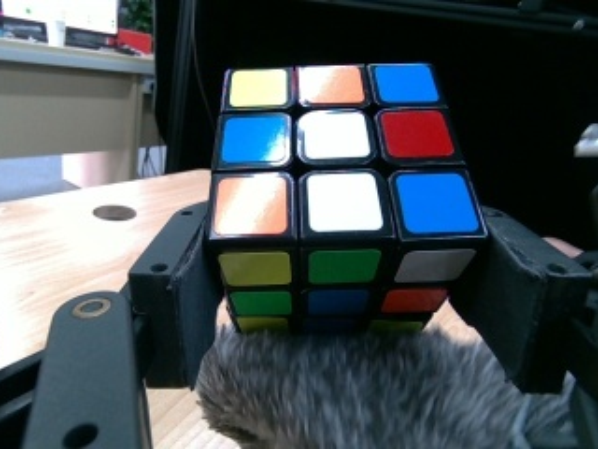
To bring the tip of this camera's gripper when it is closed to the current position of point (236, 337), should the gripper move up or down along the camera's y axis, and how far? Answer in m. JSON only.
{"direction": "down", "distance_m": 0.029}

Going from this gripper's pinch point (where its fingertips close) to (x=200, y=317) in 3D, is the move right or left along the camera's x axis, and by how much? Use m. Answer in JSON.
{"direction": "left", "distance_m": 0.030}

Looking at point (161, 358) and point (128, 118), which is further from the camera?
point (128, 118)

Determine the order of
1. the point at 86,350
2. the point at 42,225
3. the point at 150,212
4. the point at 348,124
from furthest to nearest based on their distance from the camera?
the point at 150,212
the point at 42,225
the point at 348,124
the point at 86,350

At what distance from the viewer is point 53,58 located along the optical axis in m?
1.45

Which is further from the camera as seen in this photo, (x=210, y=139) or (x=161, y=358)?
(x=210, y=139)

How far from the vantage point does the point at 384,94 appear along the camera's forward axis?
0.10m

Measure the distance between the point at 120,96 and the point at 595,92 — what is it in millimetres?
1718

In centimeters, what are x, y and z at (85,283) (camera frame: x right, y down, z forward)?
(-18.4, 5.1, 34.4)

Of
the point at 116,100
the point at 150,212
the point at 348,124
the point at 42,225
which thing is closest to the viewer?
the point at 348,124

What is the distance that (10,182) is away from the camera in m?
1.65

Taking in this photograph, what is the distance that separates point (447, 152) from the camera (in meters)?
0.09

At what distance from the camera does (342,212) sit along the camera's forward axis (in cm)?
8.6

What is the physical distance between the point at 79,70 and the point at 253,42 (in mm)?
711

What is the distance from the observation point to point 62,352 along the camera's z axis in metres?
0.06

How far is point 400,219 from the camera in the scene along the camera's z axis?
85 mm

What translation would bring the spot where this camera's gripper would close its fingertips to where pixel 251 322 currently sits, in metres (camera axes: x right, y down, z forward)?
(-0.023, 0.022, 0.004)

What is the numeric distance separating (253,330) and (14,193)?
77.64 inches

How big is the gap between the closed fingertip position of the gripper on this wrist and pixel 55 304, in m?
0.29

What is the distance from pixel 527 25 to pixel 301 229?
3.895 ft

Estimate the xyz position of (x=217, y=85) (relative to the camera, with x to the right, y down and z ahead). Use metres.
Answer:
(-0.312, -0.536, 1.547)

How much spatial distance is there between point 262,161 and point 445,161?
4.2 cm

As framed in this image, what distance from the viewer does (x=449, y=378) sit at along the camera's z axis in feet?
0.40

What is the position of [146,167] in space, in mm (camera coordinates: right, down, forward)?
(-778, -292, 2054)

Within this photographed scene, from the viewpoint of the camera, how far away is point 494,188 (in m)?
1.20

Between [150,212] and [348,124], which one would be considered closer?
[348,124]

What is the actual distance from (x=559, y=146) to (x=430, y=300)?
1.21 metres
